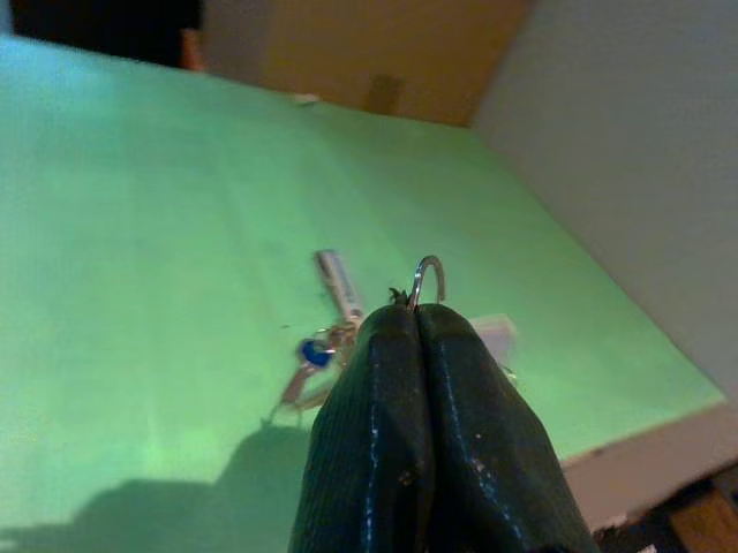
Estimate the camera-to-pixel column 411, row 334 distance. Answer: about 7.8 cm
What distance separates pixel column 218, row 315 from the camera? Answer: about 28.9 cm
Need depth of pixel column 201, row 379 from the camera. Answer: about 25.1 cm
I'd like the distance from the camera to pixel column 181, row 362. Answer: about 25.5 cm
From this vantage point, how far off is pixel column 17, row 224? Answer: about 28.6 cm
